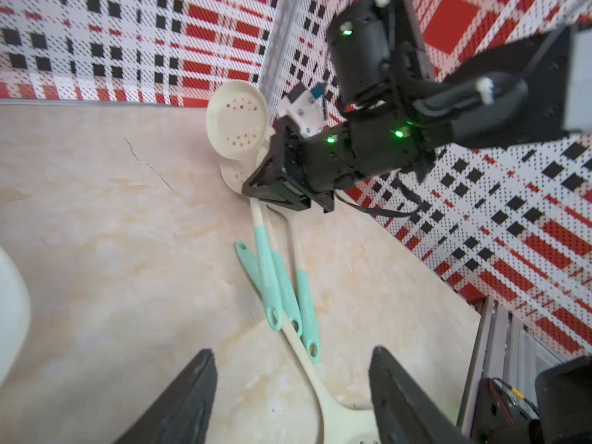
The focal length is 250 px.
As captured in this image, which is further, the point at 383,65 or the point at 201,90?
the point at 201,90

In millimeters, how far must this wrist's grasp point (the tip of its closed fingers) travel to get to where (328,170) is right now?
175

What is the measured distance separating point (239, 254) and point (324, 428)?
20.1 centimetres

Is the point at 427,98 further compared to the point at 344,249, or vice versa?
the point at 344,249

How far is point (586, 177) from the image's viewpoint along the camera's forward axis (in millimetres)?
393

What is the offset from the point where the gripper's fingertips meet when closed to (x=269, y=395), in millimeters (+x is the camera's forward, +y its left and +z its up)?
(149, 25, -109)

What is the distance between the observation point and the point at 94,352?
0.215m

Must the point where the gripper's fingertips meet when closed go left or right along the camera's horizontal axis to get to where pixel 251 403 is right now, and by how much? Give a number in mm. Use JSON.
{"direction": "left", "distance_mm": 40}

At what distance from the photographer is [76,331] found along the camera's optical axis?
0.720ft

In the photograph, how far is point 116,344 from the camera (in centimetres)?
22.4

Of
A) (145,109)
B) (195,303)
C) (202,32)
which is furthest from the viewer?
(202,32)

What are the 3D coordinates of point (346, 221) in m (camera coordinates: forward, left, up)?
(0.504, -0.101, 0.001)

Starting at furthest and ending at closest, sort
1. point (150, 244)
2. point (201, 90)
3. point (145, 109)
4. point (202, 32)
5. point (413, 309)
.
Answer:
point (201, 90)
point (202, 32)
point (145, 109)
point (413, 309)
point (150, 244)

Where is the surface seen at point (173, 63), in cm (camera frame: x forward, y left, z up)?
(54.6, 27.3, 33.0)

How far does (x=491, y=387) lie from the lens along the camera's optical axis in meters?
0.343

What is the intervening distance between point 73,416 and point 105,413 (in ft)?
0.067

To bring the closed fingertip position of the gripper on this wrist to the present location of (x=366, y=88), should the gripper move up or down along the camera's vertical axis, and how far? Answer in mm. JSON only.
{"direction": "up", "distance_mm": 148}

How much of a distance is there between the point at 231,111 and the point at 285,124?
0.538 ft

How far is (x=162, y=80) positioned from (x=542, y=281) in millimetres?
854

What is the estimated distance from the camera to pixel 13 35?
375 mm

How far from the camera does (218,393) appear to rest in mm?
230

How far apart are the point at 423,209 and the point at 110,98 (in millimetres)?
697

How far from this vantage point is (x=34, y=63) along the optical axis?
0.410 metres

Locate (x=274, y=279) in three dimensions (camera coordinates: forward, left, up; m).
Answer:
(0.268, 0.023, -0.057)

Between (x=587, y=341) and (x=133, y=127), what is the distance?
87.8cm

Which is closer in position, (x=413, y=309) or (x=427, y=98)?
(x=427, y=98)

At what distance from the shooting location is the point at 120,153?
387 mm
